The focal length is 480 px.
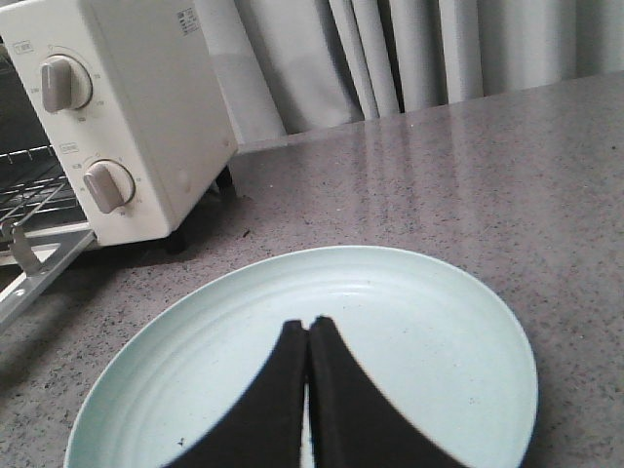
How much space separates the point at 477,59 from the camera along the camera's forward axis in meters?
0.63

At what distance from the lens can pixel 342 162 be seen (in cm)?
53.6

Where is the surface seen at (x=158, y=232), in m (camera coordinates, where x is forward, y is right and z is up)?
(0.383, -0.126, -0.007)

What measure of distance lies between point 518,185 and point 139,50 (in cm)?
31.6

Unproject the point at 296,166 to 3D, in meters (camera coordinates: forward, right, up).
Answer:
(0.556, -0.022, 0.067)

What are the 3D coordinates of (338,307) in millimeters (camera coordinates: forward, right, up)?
(286, 14, -50)

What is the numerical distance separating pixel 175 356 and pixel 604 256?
0.25m

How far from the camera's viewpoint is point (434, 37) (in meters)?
0.63

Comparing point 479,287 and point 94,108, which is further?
point 94,108

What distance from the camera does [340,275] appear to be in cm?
30.2

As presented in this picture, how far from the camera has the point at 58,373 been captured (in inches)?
11.77

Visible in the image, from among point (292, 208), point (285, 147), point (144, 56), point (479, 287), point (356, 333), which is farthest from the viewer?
point (285, 147)

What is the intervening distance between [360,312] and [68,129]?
0.25 m

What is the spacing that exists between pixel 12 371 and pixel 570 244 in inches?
14.40

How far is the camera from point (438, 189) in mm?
417

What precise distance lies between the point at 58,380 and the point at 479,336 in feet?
0.81

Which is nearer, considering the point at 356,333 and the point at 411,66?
the point at 356,333

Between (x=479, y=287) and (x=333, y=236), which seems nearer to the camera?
(x=479, y=287)

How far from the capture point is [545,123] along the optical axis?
1.648 ft

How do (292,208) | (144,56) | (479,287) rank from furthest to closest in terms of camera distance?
1. (292,208)
2. (144,56)
3. (479,287)

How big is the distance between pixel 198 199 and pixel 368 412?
380mm

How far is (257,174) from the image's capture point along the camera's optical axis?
0.56 meters

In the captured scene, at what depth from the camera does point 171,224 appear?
382mm
